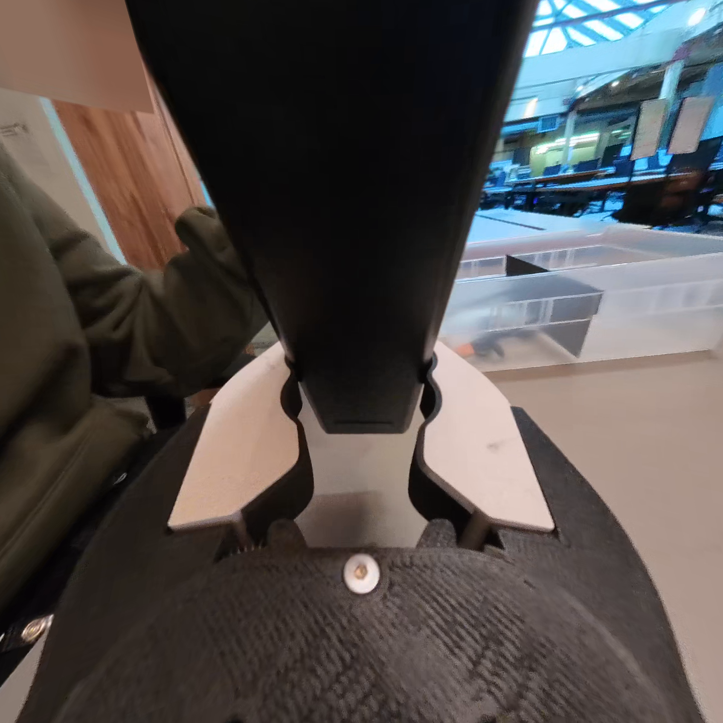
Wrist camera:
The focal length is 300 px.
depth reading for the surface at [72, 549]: 21.6 centimeters.
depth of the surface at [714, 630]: 12.8 centimeters.
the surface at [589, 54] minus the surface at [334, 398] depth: 465.9 centimeters.
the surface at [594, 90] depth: 496.5 centimeters.
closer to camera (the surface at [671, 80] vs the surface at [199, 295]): The surface at [199, 295].
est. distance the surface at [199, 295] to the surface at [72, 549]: 24.3 centimeters.
